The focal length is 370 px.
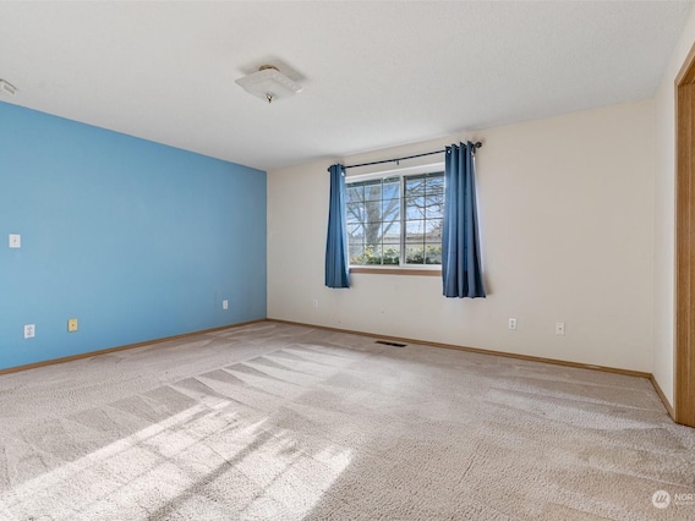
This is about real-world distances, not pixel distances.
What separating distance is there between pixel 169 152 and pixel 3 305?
7.21 ft

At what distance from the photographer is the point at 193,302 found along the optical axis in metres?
4.64

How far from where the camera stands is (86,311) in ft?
12.0

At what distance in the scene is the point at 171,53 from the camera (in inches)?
91.7

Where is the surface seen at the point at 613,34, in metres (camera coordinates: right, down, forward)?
(1.54, -1.31, 2.13)

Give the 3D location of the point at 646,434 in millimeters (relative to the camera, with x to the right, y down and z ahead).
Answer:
(1667, 971, 2042)

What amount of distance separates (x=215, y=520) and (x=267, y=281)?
4338 millimetres

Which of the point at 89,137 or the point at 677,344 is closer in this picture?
the point at 677,344

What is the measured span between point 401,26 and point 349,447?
2.31 metres

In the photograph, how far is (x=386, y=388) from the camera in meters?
2.82

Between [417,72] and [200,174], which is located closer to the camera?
[417,72]

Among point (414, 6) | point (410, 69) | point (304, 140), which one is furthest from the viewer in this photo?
point (304, 140)

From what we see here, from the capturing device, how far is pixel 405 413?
2360 mm

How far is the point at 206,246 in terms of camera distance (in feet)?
15.7

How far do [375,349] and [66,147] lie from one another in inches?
141

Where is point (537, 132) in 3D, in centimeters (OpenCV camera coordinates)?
(179, -121, 346)

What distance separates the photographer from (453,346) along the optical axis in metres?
3.95

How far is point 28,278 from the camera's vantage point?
3.26 m

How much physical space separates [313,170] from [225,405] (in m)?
3.45

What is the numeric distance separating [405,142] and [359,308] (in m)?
2.09

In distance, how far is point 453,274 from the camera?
12.4 feet

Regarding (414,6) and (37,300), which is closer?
(414,6)

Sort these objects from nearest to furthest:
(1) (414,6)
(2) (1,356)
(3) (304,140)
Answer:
(1) (414,6)
(2) (1,356)
(3) (304,140)
